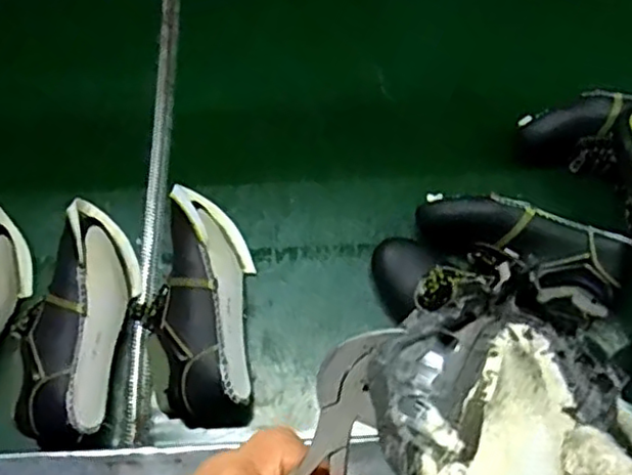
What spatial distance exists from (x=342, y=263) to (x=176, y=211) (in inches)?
9.14

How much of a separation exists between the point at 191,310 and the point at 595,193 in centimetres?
58.0

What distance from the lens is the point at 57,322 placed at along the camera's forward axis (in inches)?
32.05

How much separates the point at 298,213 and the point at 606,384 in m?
0.68

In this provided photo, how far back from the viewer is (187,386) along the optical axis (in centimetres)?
78.6

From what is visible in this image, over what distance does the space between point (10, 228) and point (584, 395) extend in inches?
31.43

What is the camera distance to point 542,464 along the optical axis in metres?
0.28

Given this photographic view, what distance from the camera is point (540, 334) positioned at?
1.050ft

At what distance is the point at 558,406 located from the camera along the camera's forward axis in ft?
0.99

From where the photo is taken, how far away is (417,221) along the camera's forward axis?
89.6 cm

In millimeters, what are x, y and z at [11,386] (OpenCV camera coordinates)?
(-378, 185, 838)

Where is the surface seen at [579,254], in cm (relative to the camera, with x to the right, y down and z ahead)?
(32.7, 2.1, 83.7)

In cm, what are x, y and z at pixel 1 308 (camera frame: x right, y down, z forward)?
(-39.8, 9.0, 85.3)

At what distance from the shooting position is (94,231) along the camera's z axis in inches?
35.03

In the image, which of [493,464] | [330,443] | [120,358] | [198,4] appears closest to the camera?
[493,464]

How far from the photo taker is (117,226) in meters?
0.94

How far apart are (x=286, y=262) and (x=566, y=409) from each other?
0.64m

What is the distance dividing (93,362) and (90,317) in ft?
0.18

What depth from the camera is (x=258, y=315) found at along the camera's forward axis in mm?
897

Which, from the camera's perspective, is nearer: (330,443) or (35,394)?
(330,443)

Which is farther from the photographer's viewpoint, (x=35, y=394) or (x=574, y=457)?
(x=35, y=394)

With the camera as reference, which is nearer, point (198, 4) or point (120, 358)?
point (120, 358)

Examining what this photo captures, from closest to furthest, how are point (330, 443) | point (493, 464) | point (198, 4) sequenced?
point (493, 464) → point (330, 443) → point (198, 4)
